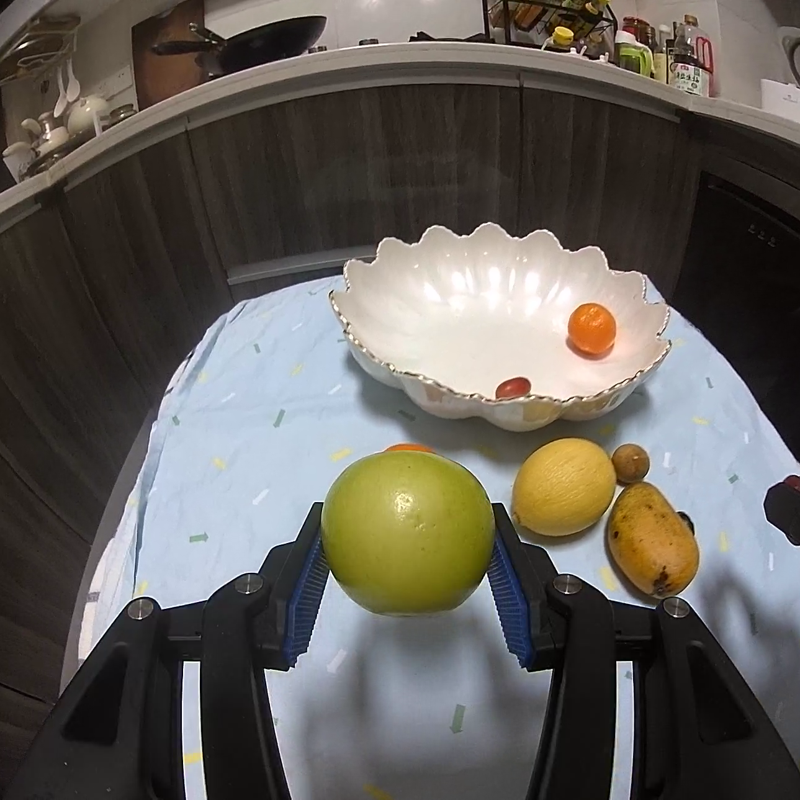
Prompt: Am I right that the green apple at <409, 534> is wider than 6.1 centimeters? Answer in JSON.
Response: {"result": false}

